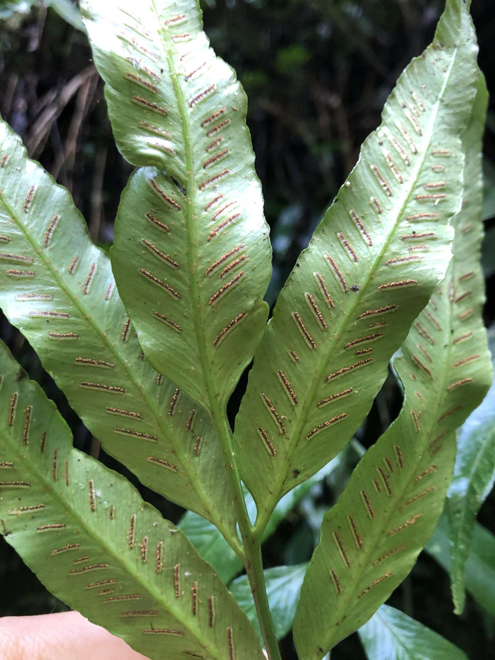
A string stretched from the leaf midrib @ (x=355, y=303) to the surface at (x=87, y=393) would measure 7.2 cm.
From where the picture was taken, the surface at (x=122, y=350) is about 14.6 cm away.
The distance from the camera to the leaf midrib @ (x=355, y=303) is 13.8 cm.
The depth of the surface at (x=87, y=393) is 14.2 cm.
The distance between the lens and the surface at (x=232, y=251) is 13.4 cm.
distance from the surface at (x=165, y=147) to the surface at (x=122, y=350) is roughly 5.3 cm
